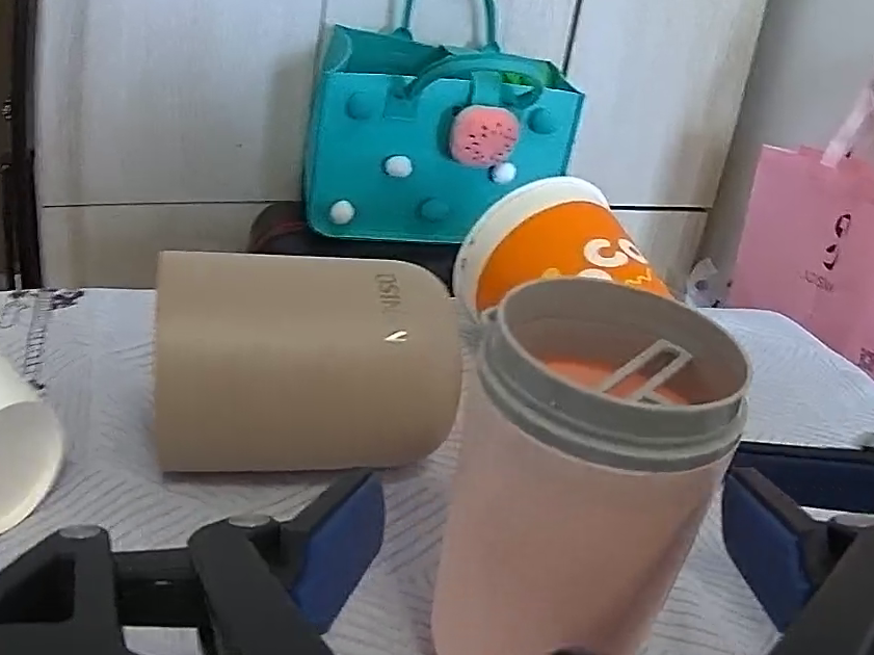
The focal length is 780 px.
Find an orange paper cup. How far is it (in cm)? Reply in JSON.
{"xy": [549, 229], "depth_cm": 33.8}
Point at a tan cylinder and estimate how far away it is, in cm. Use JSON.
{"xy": [284, 360], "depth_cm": 23.0}
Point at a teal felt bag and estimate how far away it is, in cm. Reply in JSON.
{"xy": [422, 135], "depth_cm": 79.6}
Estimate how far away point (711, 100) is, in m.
1.21
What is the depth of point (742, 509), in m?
0.14
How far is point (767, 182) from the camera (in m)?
1.07
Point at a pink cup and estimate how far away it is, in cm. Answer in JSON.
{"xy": [607, 407], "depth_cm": 14.5}
